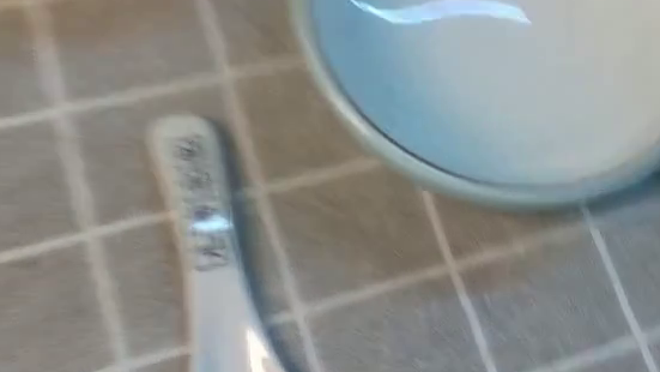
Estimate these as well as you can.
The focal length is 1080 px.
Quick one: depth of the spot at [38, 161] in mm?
Around 320 mm.
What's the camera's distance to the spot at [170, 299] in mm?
Around 309 mm.
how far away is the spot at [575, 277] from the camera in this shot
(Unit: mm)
Around 332 mm.
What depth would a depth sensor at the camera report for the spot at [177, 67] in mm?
Around 341 mm.
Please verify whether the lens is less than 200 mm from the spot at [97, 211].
No.
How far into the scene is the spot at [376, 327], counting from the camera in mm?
Around 315 mm.
